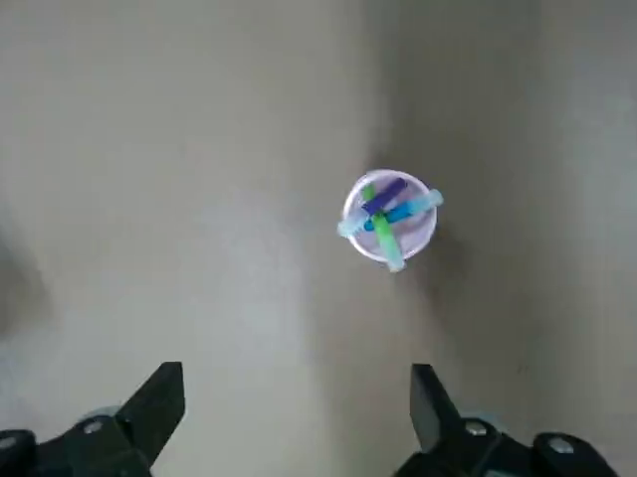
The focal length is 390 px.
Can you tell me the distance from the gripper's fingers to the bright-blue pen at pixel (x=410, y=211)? I estimate 0.26 m.
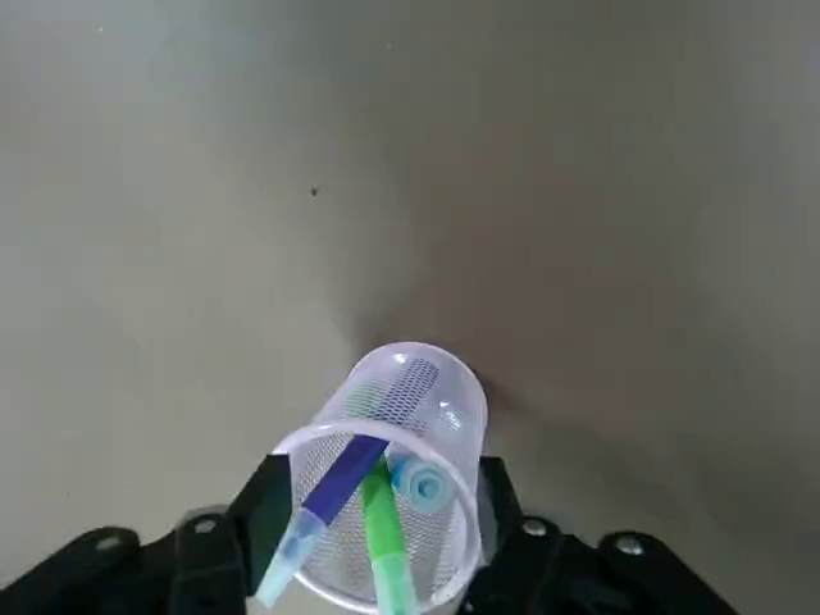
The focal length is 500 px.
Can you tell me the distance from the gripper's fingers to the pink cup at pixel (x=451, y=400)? I estimate 0.07 m.
